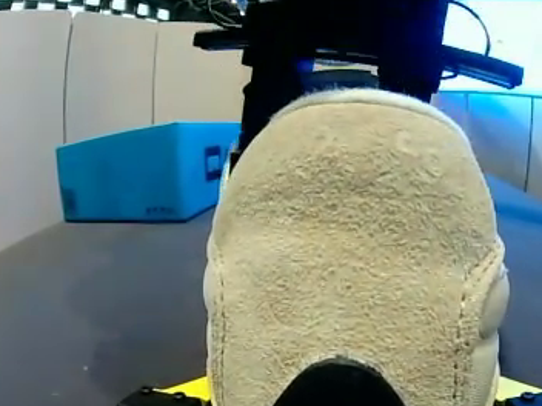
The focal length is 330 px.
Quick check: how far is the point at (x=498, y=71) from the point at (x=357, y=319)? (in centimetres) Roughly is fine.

11

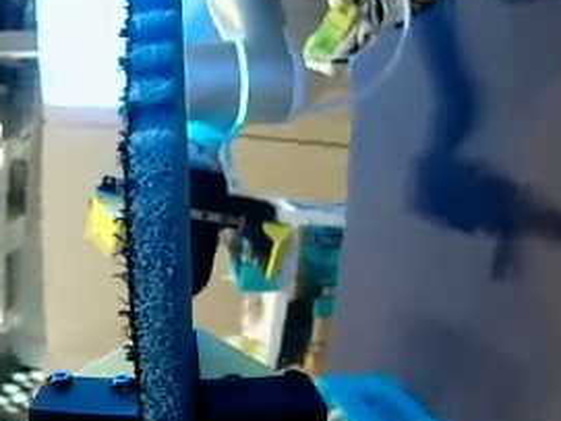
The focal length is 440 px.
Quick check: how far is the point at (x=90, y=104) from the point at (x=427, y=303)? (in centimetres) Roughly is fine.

179

